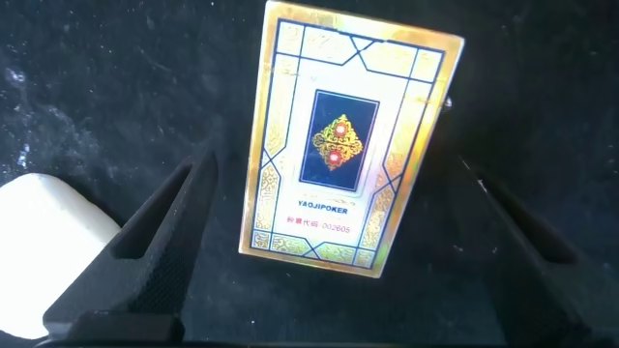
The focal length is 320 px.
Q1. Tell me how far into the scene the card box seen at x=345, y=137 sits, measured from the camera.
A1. Approximately 107 mm.

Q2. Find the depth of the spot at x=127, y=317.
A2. Approximately 62 mm.

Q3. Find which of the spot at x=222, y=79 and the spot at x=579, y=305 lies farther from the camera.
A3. The spot at x=222, y=79.

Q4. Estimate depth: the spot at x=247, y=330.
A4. Approximately 177 mm.

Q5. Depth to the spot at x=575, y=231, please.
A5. Approximately 134 mm.

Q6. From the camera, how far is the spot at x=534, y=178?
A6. Approximately 126 mm.

